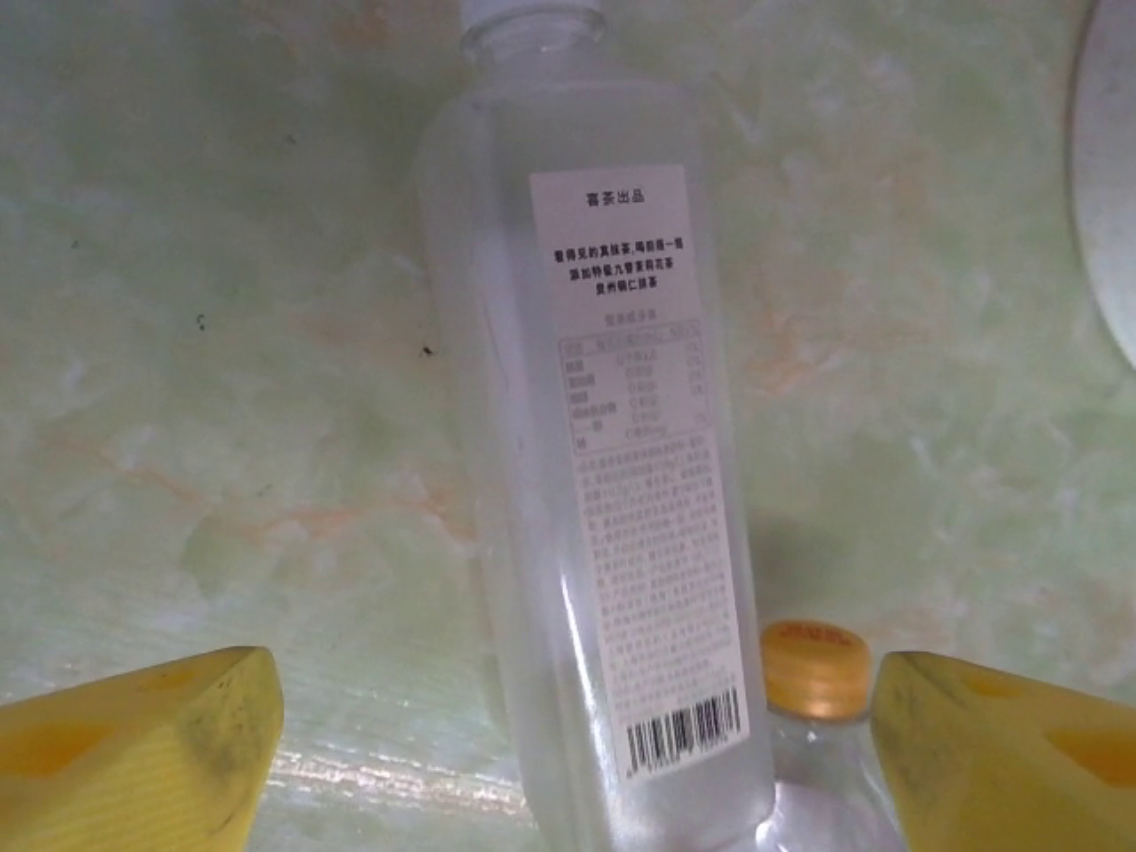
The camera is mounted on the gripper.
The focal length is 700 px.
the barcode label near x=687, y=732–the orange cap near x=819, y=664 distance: 0.054 metres.
